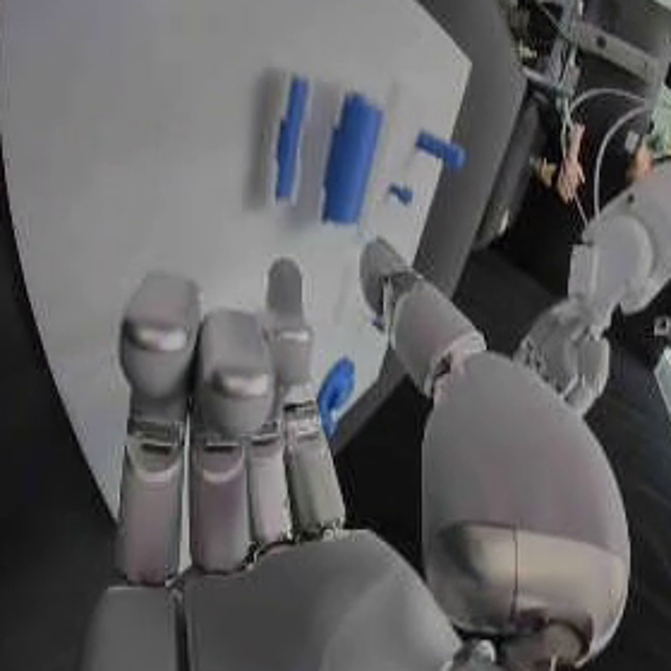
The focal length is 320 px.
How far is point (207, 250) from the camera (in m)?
0.155
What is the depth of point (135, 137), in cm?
9.9
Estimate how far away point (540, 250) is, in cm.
254.4
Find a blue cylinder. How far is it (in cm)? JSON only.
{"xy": [355, 140], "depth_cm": 16.8}
